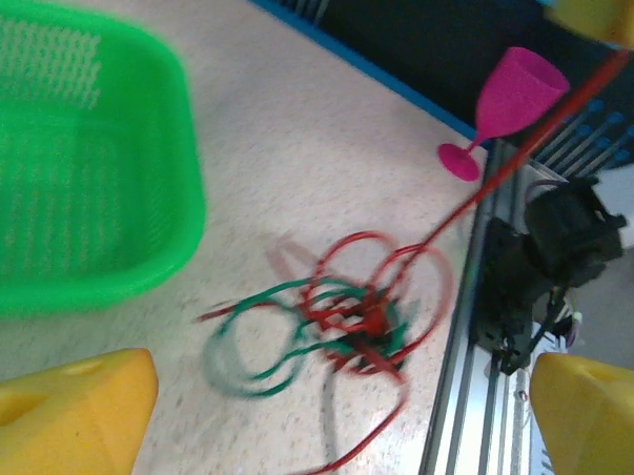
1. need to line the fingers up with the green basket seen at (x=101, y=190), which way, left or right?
left
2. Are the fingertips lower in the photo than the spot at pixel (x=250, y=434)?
no
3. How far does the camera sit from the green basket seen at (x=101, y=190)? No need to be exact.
352 millimeters
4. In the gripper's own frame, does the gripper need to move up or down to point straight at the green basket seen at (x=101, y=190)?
down
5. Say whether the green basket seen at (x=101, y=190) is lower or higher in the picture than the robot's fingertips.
higher
